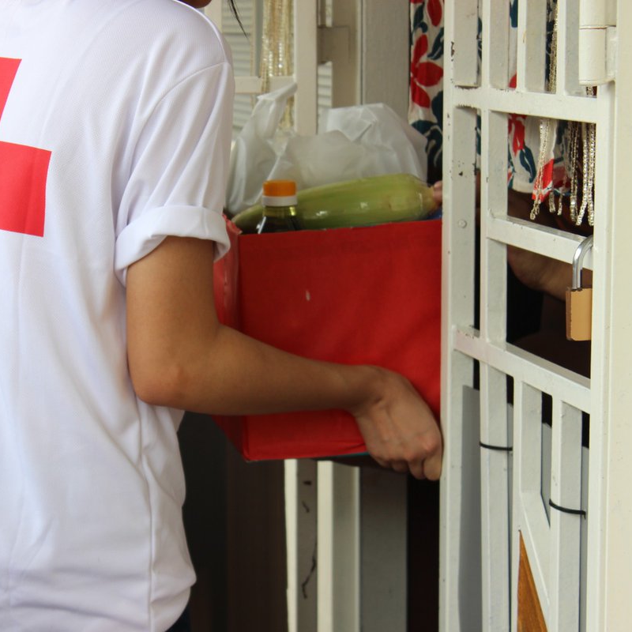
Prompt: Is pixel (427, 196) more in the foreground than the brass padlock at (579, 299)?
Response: no

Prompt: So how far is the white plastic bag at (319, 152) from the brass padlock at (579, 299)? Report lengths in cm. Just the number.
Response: 49

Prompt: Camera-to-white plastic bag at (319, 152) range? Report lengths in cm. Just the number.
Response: 195

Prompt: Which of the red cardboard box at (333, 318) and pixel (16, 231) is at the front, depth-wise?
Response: pixel (16, 231)

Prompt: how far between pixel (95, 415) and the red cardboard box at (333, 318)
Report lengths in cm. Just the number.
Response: 34

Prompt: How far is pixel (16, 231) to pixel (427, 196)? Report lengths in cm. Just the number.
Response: 51

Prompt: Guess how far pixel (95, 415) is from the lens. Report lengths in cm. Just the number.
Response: 160

